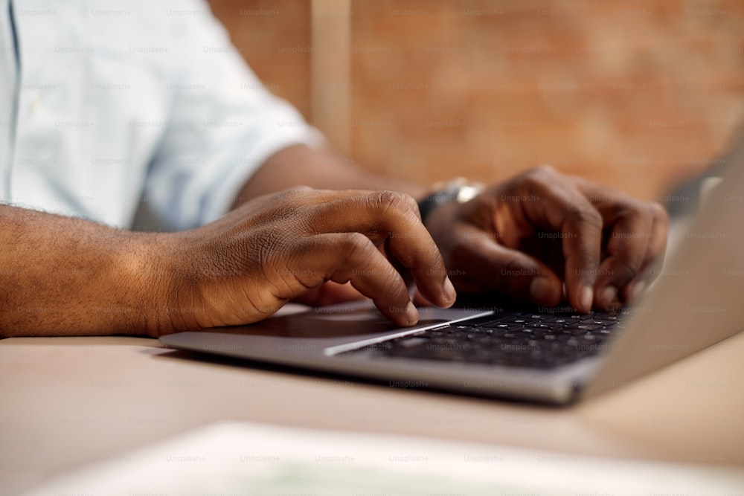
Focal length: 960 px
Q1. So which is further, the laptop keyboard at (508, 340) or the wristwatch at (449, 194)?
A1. The wristwatch.

